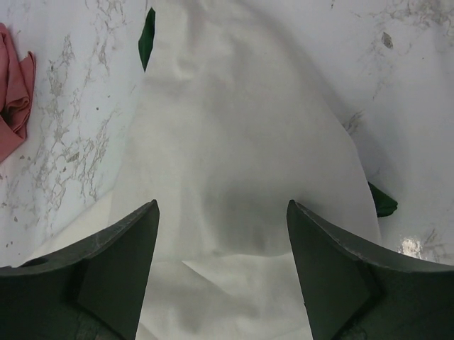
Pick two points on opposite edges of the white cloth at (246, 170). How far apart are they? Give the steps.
Real size: about 17.3 cm
Edge pixels: (121, 170), (362, 170)
Size in pixels = 362 - 121 = 241 px
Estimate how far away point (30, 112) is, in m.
0.416
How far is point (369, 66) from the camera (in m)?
0.199
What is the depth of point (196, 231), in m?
0.176
